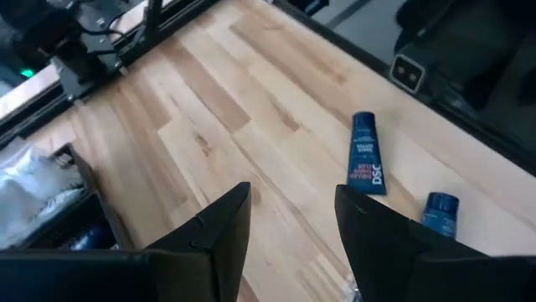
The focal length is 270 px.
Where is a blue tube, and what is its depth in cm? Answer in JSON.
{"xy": [365, 179], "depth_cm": 32.4}
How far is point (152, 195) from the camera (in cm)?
39.8
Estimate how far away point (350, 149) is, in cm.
34.3
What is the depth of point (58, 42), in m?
0.461
